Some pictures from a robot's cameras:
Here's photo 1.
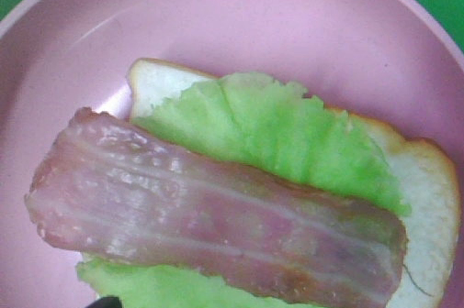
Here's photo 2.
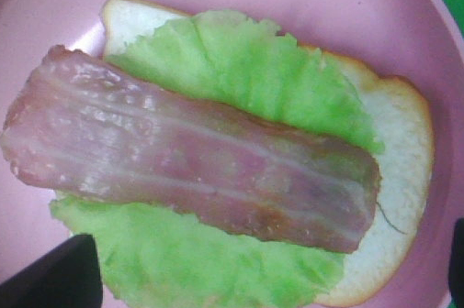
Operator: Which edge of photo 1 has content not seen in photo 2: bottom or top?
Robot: top
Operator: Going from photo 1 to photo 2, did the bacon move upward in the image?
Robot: yes
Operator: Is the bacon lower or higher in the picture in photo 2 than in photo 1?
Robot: higher
